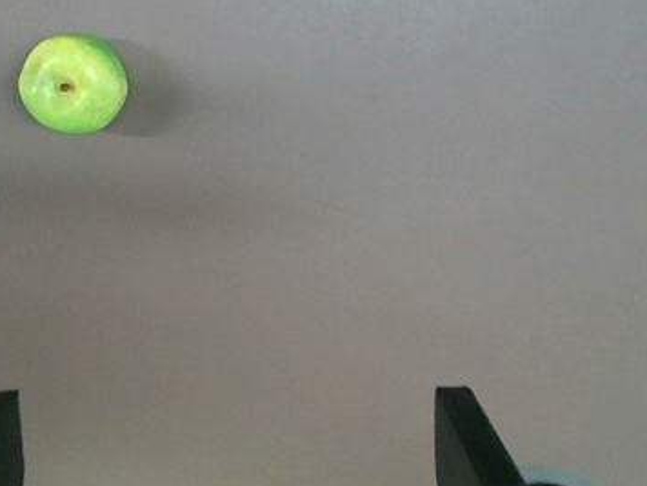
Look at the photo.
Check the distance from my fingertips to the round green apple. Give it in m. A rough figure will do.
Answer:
Estimated at 0.41 meters.
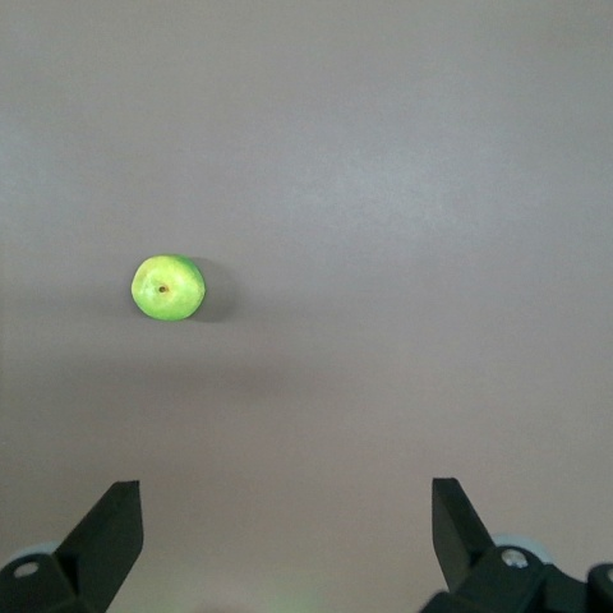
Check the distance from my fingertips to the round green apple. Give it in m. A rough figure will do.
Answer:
Estimated at 0.43 meters.
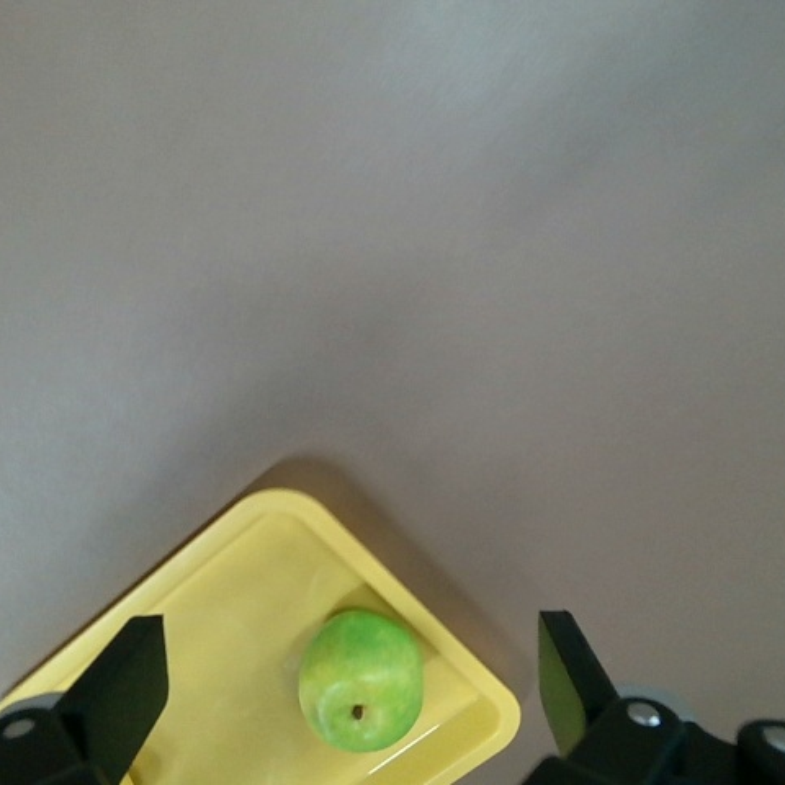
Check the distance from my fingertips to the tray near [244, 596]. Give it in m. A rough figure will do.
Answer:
Estimated at 0.29 meters.
